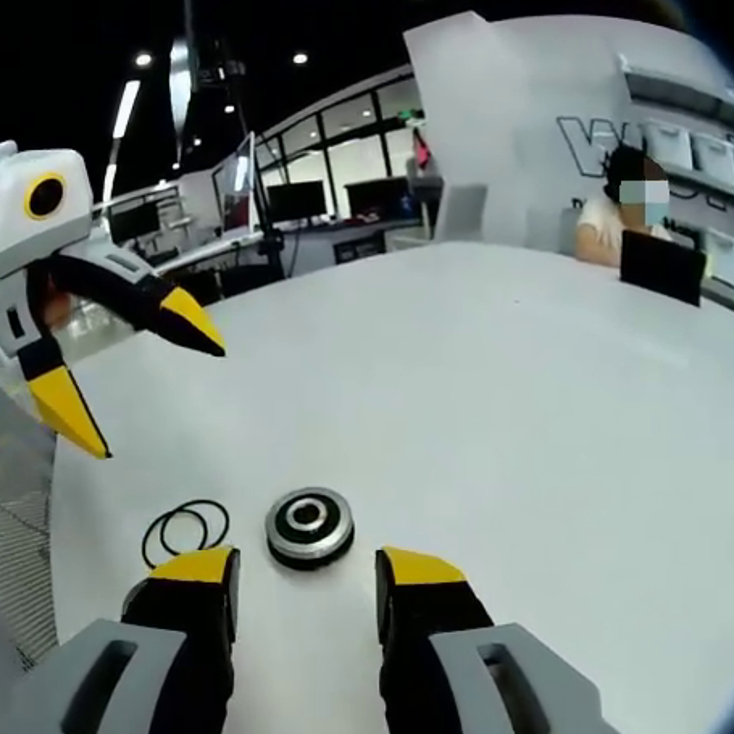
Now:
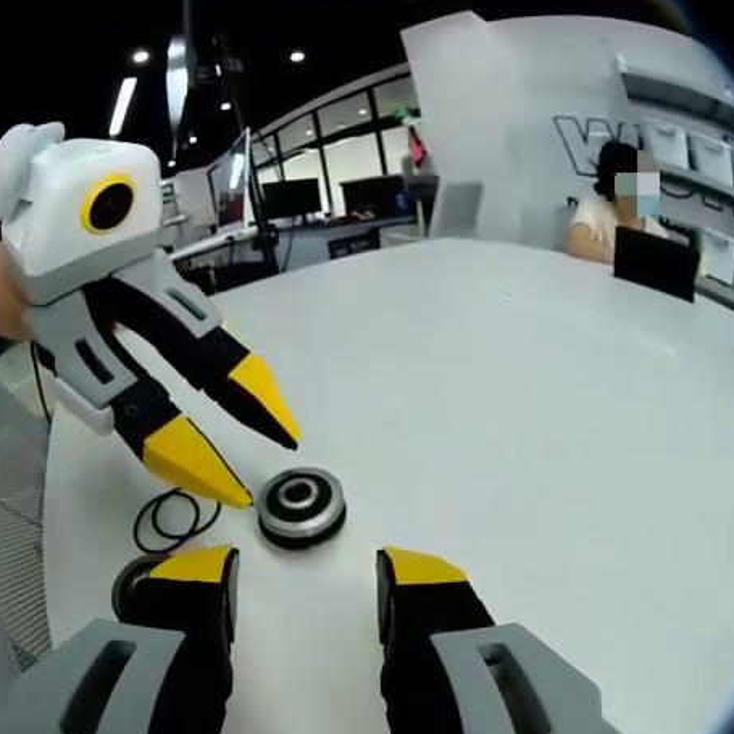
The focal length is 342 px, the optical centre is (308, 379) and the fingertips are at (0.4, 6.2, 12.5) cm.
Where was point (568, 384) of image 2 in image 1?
[576, 395]
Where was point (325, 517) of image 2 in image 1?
[333, 539]
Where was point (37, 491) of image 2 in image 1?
[43, 497]
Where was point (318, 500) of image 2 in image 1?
[326, 523]
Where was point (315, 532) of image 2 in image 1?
[323, 554]
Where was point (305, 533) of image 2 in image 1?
[313, 554]
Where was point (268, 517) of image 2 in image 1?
[276, 537]
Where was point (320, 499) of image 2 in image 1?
[328, 521]
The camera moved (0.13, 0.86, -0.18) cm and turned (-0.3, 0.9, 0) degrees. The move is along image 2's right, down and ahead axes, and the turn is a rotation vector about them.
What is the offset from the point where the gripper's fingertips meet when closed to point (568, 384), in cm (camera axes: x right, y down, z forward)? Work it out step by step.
Match in image 1: (576, 395)
Lens distortion: too large to triangulate
Depth ≈ 22.4 cm
Right of the camera ≈ 21.7 cm
Down from the camera ≈ 0.4 cm
From the fingertips = (right, down, depth) - fingertips = (21.7, 0.4, 22.4) - (0.4, 6.2, 12.5) = (21.3, -5.8, 9.9) cm
Between the fingers? no
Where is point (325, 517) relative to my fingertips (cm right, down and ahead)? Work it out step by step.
Match in image 1: (333, 539)
Lens distortion: too large to triangulate
Depth ≈ 14.3 cm
Right of the camera ≈ 0.7 cm
Down from the camera ≈ 6.1 cm
From the fingertips = (right, down, depth) - fingertips = (0.7, 6.1, 14.3) - (0.4, 6.2, 12.5) = (0.3, -0.1, 1.8) cm
Between the fingers? no
